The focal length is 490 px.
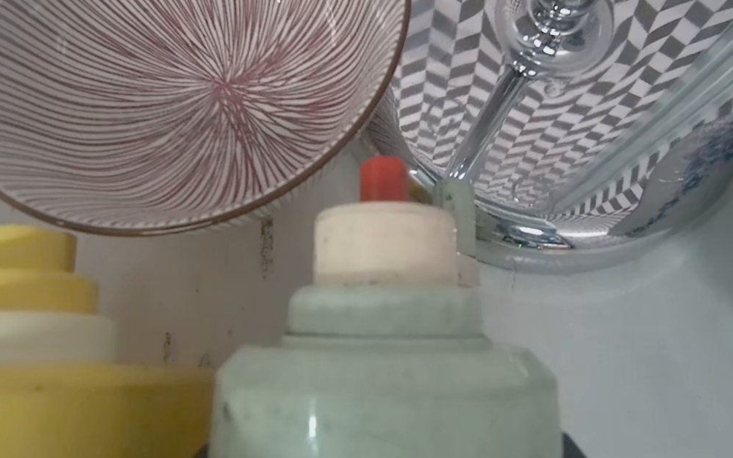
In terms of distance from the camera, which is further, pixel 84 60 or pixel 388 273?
pixel 84 60

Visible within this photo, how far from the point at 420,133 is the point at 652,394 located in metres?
0.101

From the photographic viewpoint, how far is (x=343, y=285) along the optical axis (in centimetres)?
8.2

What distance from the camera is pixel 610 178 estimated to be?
0.161 m

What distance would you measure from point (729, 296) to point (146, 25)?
206 millimetres

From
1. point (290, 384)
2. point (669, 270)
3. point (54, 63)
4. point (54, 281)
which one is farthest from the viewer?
point (669, 270)

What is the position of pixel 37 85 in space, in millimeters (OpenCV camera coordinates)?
(-94, -38, 130)

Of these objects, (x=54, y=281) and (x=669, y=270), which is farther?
(x=669, y=270)

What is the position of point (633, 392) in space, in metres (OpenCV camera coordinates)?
(0.080, 0.045, 0.160)

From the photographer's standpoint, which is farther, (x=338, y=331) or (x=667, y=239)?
(x=667, y=239)

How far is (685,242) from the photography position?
17.3 centimetres

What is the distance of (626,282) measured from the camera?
168 millimetres

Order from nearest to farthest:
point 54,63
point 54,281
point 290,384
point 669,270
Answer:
point 290,384 < point 54,281 < point 54,63 < point 669,270

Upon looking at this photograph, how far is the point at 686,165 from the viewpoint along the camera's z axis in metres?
0.160

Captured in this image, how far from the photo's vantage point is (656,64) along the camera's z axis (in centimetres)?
16.8

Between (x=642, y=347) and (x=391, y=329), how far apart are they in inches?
4.69

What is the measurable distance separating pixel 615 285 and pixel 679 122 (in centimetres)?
5.3

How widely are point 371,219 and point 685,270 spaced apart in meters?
0.136

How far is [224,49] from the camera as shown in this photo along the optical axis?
6.26 inches

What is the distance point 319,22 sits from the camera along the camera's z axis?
0.492ft

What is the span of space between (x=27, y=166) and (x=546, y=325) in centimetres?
15.3

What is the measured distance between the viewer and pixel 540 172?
0.160 meters

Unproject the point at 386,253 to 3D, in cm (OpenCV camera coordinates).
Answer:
(0.3, 0.4, 8.2)
